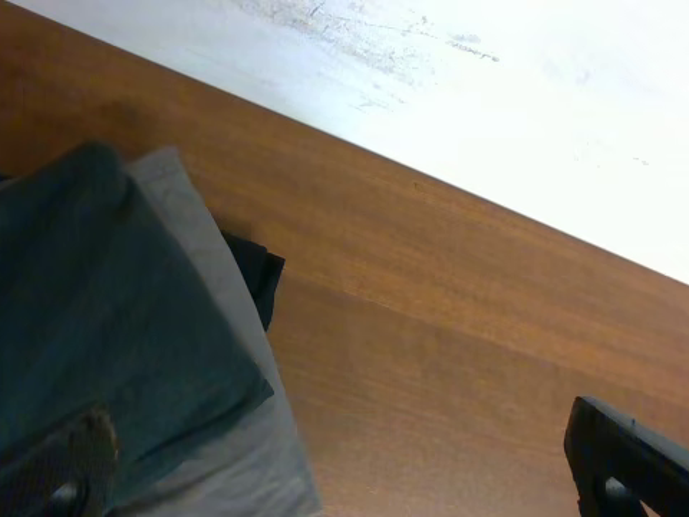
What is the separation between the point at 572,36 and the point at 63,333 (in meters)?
0.346

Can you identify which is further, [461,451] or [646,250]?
[646,250]

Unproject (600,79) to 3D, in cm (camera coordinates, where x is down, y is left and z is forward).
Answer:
(-12.3, -17.6, 31.8)

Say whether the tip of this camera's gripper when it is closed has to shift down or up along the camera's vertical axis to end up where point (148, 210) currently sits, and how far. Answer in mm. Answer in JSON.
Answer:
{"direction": "up", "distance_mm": 63}

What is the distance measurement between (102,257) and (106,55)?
252mm

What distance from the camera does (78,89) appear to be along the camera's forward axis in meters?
0.401

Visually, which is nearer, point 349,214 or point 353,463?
point 353,463

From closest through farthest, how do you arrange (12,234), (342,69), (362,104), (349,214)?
(12,234) < (342,69) < (362,104) < (349,214)

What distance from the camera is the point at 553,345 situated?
49.3 cm

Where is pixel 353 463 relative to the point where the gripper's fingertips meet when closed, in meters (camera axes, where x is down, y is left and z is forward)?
(0.143, -0.009, 0.307)

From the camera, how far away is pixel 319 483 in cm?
38.9

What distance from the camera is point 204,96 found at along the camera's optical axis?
0.435 metres

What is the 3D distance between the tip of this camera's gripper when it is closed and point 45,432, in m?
0.052

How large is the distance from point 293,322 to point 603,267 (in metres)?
0.371

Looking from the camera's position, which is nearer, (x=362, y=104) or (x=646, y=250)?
(x=362, y=104)

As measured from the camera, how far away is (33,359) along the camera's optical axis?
0.237 metres

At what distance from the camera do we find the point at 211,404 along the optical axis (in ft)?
0.929

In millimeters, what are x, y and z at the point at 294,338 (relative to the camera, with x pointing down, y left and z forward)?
(70, 44, 411)

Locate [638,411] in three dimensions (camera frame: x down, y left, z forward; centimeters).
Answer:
(16.8, -32.3, 50.8)

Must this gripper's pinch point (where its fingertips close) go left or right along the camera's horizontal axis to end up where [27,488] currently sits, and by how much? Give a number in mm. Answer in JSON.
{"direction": "left", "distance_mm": 47}

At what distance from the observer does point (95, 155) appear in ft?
0.877

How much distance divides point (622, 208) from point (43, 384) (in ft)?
1.631

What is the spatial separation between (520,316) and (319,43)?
1.087 ft

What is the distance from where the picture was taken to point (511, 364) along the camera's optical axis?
0.472 metres

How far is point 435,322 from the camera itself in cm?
45.6

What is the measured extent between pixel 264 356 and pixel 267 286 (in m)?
0.065

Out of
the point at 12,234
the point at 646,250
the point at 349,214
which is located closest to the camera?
the point at 12,234
